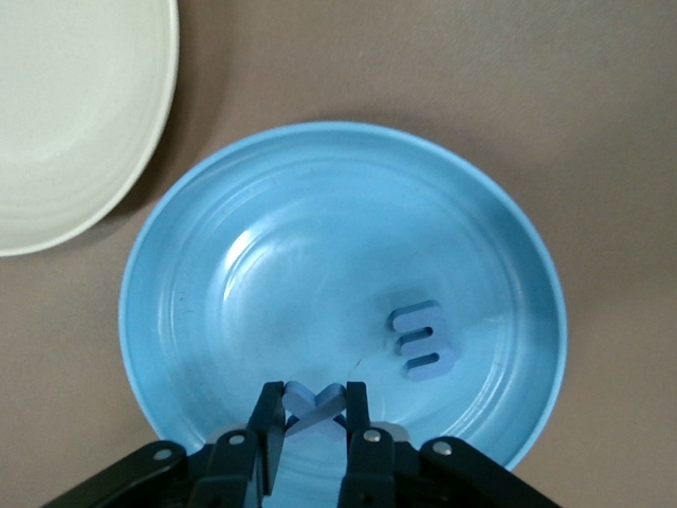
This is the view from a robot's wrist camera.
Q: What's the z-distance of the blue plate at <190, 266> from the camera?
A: around 7.7 in
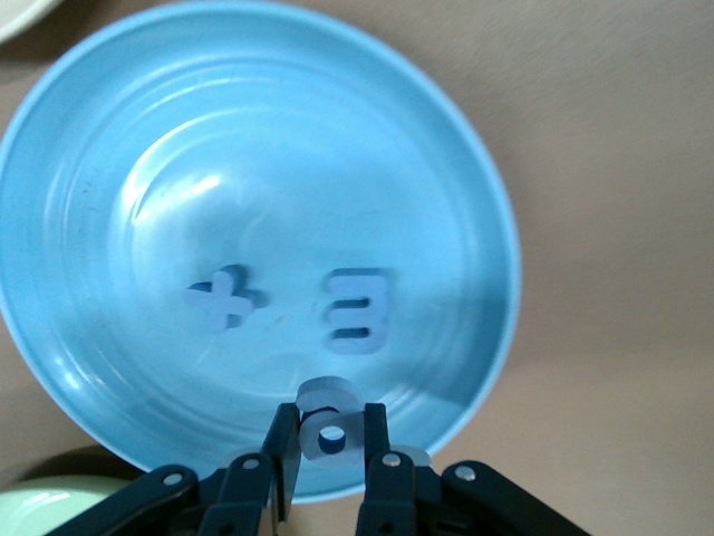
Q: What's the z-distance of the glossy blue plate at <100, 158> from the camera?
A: around 6.5 in
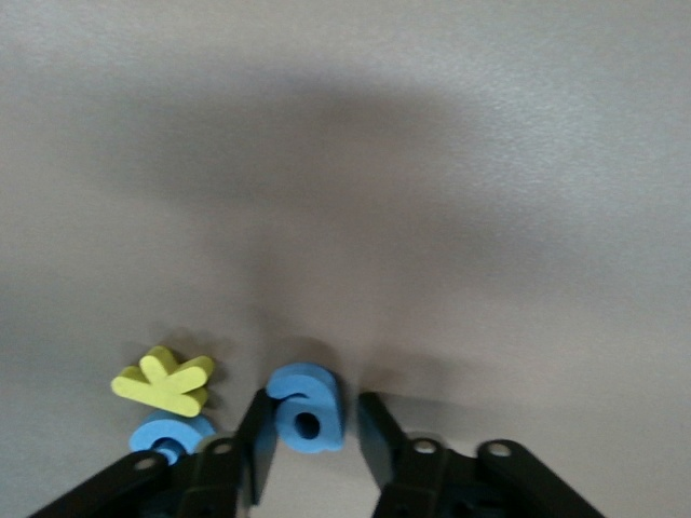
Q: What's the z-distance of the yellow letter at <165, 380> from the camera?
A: around 5.9 in
